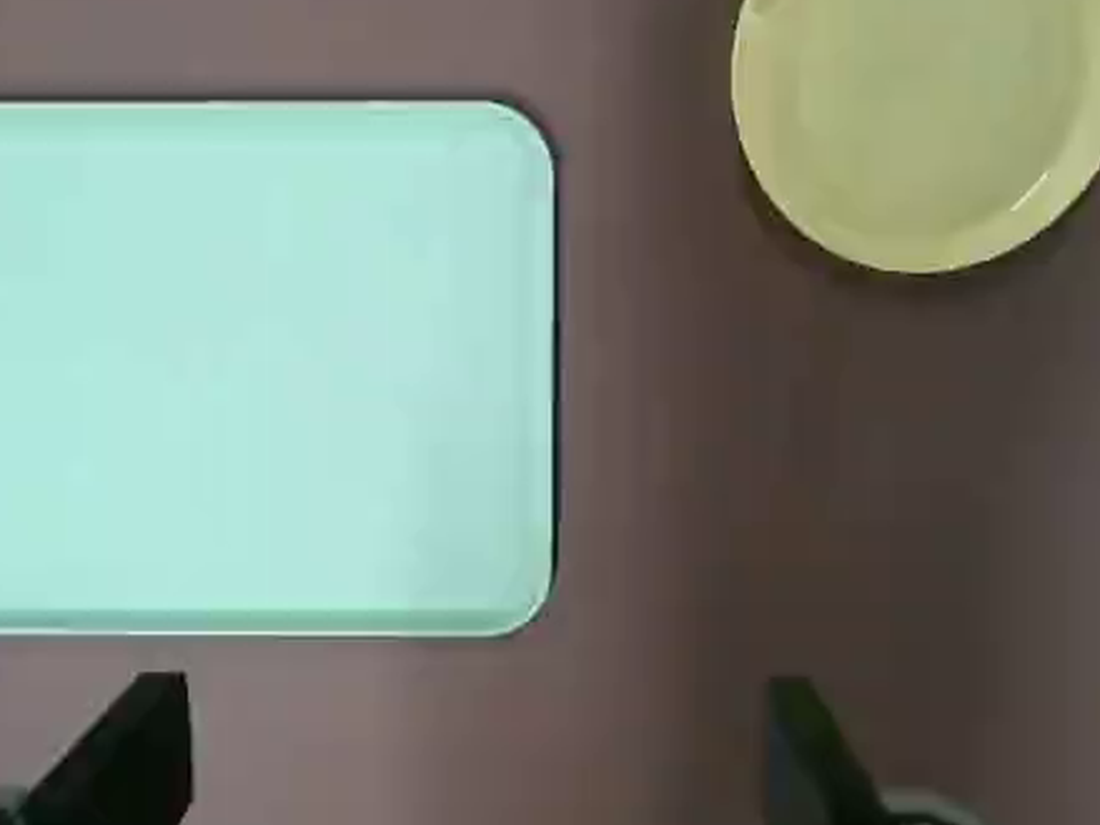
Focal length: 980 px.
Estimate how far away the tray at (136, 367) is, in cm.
50.3
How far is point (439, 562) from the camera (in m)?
0.507
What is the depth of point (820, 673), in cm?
52.2
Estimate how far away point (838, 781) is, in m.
0.109
